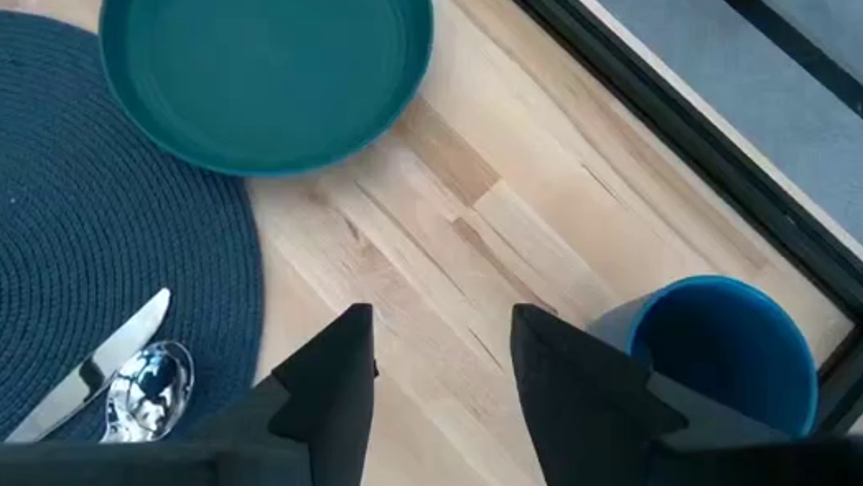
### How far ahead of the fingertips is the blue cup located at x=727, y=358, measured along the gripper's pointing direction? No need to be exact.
About 13 centimetres, forward only.

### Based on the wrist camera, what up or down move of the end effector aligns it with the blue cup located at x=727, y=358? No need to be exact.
9 centimetres down relative to the gripper axis.

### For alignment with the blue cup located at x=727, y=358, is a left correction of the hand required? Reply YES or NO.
NO

